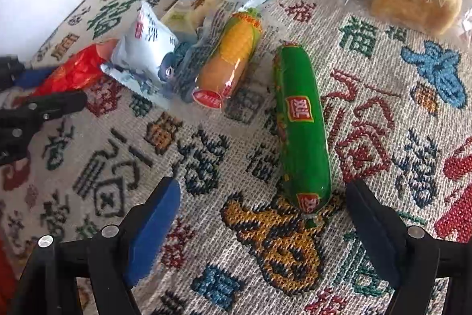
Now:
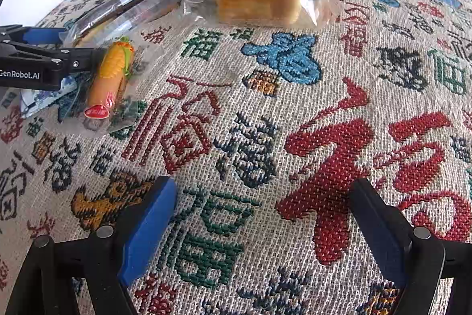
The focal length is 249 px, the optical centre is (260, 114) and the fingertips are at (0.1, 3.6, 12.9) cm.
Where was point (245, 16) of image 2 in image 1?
[400, 15]
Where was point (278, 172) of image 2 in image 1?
[438, 194]
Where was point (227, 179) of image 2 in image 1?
[404, 198]
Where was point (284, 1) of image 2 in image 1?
[445, 14]
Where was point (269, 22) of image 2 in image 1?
[421, 27]
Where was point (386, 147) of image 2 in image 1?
out of view
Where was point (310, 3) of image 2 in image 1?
[468, 24]
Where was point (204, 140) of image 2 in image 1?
[383, 155]
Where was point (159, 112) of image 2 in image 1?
[330, 114]
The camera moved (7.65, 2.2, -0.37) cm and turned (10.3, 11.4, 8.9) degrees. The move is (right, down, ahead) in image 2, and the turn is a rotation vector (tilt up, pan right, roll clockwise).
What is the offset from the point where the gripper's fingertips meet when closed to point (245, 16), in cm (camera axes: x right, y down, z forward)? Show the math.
In image 1: (400, 15)
Lens distortion: too large to triangulate
Estimated depth ~ 18.3 cm
Right of the camera ~ -1.2 cm
Down from the camera ~ -7.6 cm
From the fingertips = (right, down, depth) - fingertips = (-1.2, -7.6, 18.3) - (0.1, 3.6, 12.9) = (-1.3, -11.2, 5.4) cm
Would the fingertips close on that exact spot? no
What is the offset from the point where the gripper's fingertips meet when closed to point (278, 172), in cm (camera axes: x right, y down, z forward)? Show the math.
In image 1: (438, 194)
Lens distortion: too large to triangulate
Estimated depth ~ 12.2 cm
Right of the camera = (x - centre x) * depth / focal length = (278 - 260) * 12.2 / 249 = 0.9 cm
Down from the camera = (y - centre y) * depth / focal length = (172 - 114) * 12.2 / 249 = 2.8 cm
From the fingertips = (right, down, depth) - fingertips = (0.9, 2.8, 12.2) - (0.1, 3.6, 12.9) = (0.8, -0.8, -0.7) cm
Would the fingertips close on that exact spot? yes
